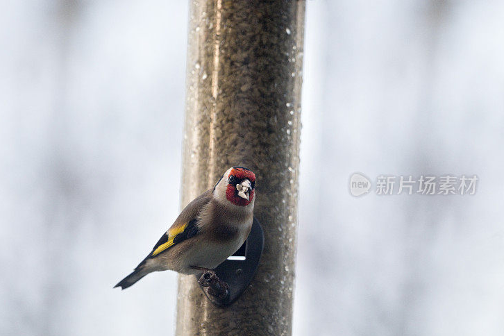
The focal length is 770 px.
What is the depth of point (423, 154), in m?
0.72
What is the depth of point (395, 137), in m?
0.73
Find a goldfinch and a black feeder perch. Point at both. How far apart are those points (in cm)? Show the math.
Goldfinch: pixel (205, 229), depth ≈ 47.2 cm
Black feeder perch: pixel (234, 271), depth ≈ 51.2 cm
Gap across the image ≈ 3.5 cm
Depth gap = 51.2 − 47.2 = 4.0 cm
Distance = √(gap across the image² + depth gap²) = √(3.5² + 4.0²) = 5.3 cm
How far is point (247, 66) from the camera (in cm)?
51.4
